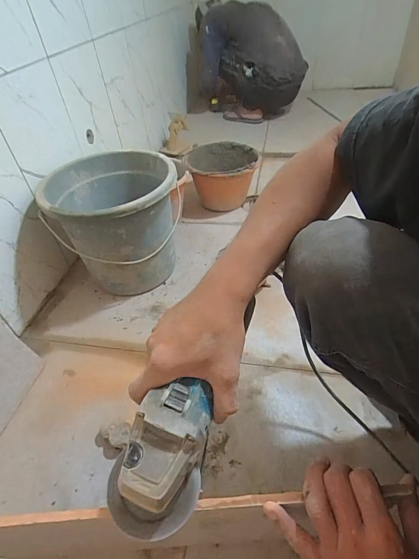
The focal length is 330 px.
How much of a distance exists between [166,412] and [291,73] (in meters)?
1.692

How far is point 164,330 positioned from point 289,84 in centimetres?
165.7

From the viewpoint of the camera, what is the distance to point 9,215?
2.492 feet

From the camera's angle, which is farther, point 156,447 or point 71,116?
point 71,116

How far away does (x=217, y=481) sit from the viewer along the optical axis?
53.7 cm

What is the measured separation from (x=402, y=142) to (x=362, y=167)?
0.045 meters

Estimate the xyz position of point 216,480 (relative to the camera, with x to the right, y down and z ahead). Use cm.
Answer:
(1.2, 31.8, 54.0)

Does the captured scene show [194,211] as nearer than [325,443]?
No

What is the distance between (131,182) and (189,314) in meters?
0.702

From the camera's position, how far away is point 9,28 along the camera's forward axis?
0.784 metres

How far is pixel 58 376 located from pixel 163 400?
516mm

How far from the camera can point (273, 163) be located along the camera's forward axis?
1302 mm

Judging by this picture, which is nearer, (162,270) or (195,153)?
(162,270)

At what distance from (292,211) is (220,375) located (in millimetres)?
186

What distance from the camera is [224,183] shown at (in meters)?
1.011

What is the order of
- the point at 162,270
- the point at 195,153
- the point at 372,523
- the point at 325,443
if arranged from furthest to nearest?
the point at 195,153, the point at 162,270, the point at 325,443, the point at 372,523

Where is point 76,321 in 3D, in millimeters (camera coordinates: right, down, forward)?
(-330, 103, 837)

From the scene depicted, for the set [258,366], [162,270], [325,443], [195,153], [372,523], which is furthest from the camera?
[195,153]

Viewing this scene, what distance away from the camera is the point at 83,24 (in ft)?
3.189

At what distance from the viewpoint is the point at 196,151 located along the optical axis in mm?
1108

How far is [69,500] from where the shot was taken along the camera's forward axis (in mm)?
555

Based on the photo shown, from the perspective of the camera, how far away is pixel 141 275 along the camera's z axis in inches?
32.57

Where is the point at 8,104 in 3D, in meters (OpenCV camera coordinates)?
(-0.444, -0.388, 0.728)
